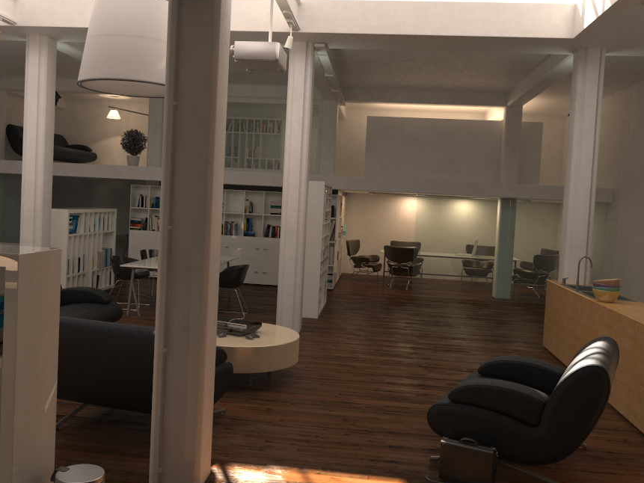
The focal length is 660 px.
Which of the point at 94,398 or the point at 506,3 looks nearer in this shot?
the point at 94,398

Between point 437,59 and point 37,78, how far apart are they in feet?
25.2

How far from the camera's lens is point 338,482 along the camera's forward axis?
18.2 ft

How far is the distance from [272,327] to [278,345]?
3.50 ft

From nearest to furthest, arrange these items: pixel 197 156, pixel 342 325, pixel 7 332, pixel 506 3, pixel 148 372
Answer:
pixel 7 332 → pixel 197 156 → pixel 148 372 → pixel 506 3 → pixel 342 325

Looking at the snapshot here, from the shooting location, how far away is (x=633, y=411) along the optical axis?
7.47 meters

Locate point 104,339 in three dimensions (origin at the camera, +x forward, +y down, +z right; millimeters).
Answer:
(5855, 873, -1932)

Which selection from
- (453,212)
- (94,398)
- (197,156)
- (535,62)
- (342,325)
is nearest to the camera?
(197,156)

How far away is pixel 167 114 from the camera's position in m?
5.04

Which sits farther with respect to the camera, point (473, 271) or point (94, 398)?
point (473, 271)

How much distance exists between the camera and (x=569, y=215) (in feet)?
36.1

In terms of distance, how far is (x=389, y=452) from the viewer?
628 centimetres

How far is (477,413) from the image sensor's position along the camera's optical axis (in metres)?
5.81

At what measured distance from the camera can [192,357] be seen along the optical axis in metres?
5.13

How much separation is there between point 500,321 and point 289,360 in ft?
23.1

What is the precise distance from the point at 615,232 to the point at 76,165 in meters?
13.6

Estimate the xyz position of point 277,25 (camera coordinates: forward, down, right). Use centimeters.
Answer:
(1050, -345, -70)

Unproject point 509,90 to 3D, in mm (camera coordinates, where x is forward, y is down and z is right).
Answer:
(16674, -3795, 4698)

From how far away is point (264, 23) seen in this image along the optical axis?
34.5 feet

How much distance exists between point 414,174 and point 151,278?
25.1 feet

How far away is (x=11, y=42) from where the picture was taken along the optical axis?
1382 centimetres

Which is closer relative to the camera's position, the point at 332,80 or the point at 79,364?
the point at 79,364

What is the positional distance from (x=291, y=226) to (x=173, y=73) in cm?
644
